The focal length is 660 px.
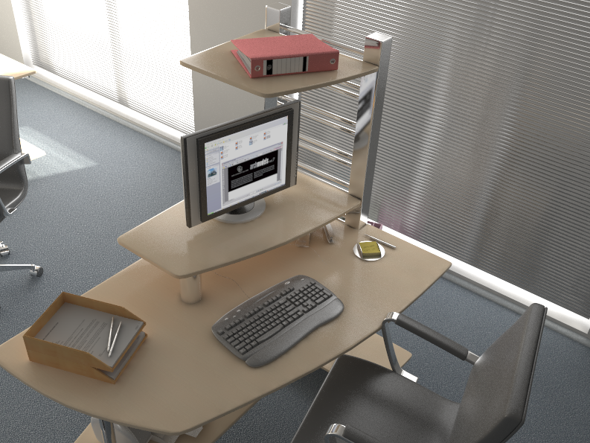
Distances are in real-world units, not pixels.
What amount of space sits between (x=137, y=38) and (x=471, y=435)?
3.75 metres

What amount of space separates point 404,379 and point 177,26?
2936 millimetres

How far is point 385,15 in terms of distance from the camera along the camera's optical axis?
11.0ft

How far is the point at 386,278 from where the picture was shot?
8.49ft

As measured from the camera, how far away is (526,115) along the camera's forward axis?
3.12m

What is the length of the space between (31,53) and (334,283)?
165 inches

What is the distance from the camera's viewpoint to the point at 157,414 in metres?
2.01

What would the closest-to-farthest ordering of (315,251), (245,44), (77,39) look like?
(245,44)
(315,251)
(77,39)

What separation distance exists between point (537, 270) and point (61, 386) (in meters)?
2.45

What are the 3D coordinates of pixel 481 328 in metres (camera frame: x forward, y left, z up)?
(3.42, -0.98, -0.56)

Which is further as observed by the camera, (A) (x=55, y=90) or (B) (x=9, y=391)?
(A) (x=55, y=90)

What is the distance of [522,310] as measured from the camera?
11.5ft

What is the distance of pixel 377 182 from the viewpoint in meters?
3.87

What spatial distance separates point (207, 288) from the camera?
2491 mm

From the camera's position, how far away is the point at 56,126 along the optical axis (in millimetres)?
4991

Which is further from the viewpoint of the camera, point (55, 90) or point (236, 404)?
point (55, 90)

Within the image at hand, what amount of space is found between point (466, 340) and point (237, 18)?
7.35 ft

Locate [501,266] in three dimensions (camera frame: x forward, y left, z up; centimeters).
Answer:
(358, -113, -24)

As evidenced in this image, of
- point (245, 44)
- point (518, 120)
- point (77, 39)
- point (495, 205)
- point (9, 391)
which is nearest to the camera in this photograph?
point (245, 44)

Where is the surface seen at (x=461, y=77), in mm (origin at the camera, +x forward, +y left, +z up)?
(3244, -819, 709)

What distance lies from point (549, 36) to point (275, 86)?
1.41 m

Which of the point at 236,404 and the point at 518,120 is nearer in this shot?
the point at 236,404

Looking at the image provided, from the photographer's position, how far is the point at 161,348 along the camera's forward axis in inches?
88.0
